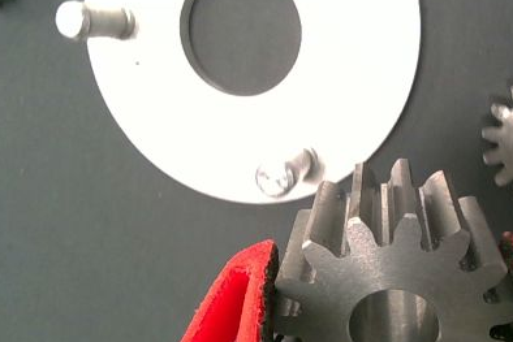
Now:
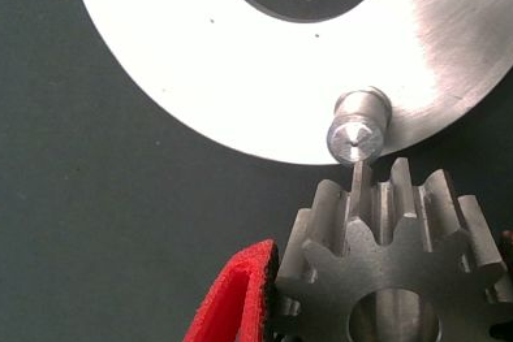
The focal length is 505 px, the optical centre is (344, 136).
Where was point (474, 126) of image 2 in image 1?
[384, 165]
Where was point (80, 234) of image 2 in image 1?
[108, 269]
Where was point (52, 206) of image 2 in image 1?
[89, 248]
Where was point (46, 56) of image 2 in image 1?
[82, 136]
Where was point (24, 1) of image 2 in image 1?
[67, 99]
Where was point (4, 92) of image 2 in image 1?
[55, 164]
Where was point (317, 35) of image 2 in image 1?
[258, 106]
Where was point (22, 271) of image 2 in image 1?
[69, 302]
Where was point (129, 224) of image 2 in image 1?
[143, 259]
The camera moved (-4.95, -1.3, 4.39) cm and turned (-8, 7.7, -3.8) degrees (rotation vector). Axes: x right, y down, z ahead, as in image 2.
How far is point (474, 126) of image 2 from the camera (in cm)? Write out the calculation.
Same point in image 1: (384, 165)
Lens distortion: small
Without the rotation = (384, 165) rotated by (8, -7.7, 3.8) degrees = (316, 95)
Shift in x = 316 − 474 = -158 px
Pixels from centre = 316 − 344 = -28 px
Depth = (focal length × move right − pixels from centre × move ahead) ÷ shift = (505 × (-4.95) − (-28) × 4.39) ÷ (-158) = (-2499.75 − (-122.92)) ÷ (-158) = -2376.83 ÷ (-158) = 15.0 cm
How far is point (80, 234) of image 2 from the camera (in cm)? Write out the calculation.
Same point in image 1: (108, 269)
Lens distortion: small
Without the rotation = (108, 269) rotated by (8, -7.7, 3.8) degrees = (20, 184)
Shift in x = 20 − 80 = -60 px
Pixels from centre = 20 − 344 = -324 px
Depth = (focal length × move right − pixels from centre × move ahead) ÷ shift = (505 × (-4.95) − (-324) × 4.39) ÷ (-60) = (-2499.75 − (-1422.36)) ÷ (-60) = -1077.39 ÷ (-60) = 18.0 cm
